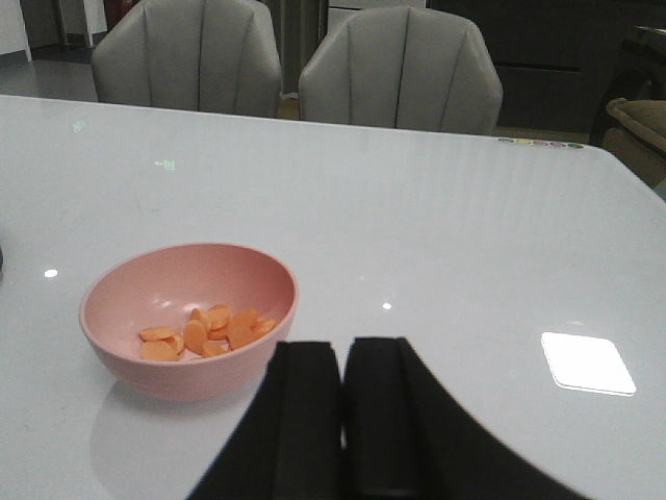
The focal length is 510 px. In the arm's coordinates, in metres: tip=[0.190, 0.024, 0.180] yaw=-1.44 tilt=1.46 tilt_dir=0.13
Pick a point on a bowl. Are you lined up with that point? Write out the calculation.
Bowl: at (156, 286)
Where the gripper would land if lowered straight down: (343, 378)
Error right in the picture: about -0.133 m
Error up in the picture: about 0.229 m
Picture right, in the arm's axes = (cos(yaw), sin(yaw)) = (cos(-1.44), sin(-1.44)) = (0.130, -0.991)
Picture up, in the arm's axes = (-sin(yaw), cos(yaw)) = (0.991, 0.130)
Move = error right * picture right + error up * picture up = -0.133 * (0.130, -0.991) + 0.229 * (0.991, 0.130) = (0.210, 0.162) m
Goal = tip + move = (0.190, 0.024) + (0.210, 0.162) = (0.400, 0.186) m
Distance to move = sqrt(0.210^2 + 0.162^2) = 0.265 m
Lined up (within 0.02 m)? 0.265 >= 0.02, so no
